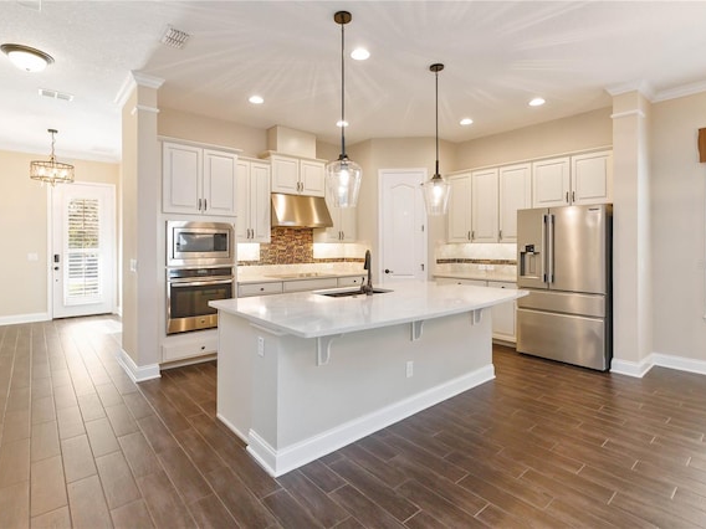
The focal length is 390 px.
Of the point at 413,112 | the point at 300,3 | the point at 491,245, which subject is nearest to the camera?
the point at 300,3

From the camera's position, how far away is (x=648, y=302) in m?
4.46

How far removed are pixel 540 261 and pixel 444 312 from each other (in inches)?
107

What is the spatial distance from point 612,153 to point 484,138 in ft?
6.51

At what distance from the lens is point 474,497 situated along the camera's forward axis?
85.2 inches

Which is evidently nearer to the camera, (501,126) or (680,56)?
(680,56)

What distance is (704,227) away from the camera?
165 inches

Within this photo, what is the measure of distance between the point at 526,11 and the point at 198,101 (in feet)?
11.3

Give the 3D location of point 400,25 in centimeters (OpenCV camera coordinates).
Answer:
(36, -180, 298)

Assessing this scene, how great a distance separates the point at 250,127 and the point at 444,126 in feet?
8.91

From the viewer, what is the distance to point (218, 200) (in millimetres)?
4590

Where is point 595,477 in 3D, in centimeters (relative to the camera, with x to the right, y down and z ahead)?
(143, 126, 236)

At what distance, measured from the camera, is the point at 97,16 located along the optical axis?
279 centimetres

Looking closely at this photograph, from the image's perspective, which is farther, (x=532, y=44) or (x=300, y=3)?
(x=532, y=44)

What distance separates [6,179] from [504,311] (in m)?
8.03

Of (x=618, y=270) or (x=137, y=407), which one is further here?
(x=618, y=270)

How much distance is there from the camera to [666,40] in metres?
3.28

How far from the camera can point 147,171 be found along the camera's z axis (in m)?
3.90

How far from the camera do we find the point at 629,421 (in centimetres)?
310

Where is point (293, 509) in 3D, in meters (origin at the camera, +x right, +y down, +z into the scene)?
(-0.31, 1.27, 2.04)

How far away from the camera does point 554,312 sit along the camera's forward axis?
15.4ft

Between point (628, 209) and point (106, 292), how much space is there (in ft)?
27.3

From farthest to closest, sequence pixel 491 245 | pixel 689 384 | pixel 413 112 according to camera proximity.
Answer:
1. pixel 491 245
2. pixel 413 112
3. pixel 689 384
